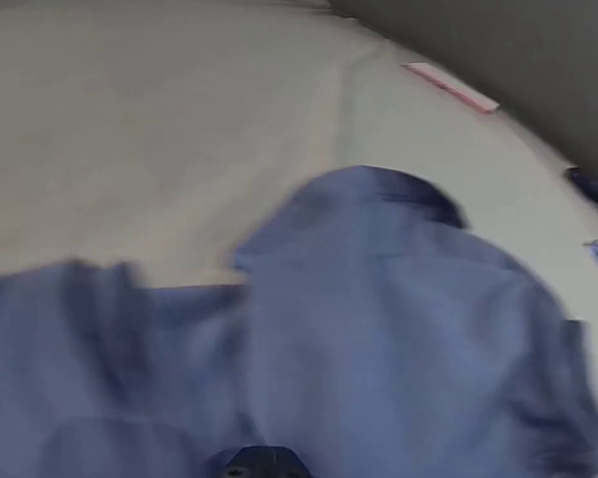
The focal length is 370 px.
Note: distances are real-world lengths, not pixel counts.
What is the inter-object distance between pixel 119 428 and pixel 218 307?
2.74 inches

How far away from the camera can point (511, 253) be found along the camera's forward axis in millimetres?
306

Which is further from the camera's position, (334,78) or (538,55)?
(538,55)

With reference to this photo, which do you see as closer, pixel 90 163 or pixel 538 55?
pixel 90 163

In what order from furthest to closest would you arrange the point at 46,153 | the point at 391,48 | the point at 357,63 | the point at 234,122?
1. the point at 391,48
2. the point at 357,63
3. the point at 234,122
4. the point at 46,153

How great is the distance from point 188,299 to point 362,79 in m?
0.49

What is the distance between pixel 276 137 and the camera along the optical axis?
0.31 metres

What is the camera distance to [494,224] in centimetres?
33.4

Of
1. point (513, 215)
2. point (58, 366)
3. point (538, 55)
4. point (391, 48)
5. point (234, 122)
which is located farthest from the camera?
point (391, 48)

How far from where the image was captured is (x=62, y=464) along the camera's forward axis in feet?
0.30

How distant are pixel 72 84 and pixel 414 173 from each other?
1.164ft

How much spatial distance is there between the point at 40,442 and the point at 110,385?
0.04 meters

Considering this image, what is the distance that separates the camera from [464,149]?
45.5cm

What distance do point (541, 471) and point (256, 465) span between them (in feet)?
0.53

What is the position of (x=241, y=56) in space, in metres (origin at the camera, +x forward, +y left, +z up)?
(0.475, 0.076, 0.259)

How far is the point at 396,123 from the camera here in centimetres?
43.5

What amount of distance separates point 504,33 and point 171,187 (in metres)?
0.93

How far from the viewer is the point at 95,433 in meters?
0.10

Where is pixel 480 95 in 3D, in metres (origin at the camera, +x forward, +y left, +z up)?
(0.788, -0.439, 0.357)

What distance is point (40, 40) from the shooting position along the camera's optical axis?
406mm

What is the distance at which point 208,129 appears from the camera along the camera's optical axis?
0.966 feet

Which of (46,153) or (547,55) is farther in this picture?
(547,55)

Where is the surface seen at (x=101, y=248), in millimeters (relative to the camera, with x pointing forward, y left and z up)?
(177, 105, -2)
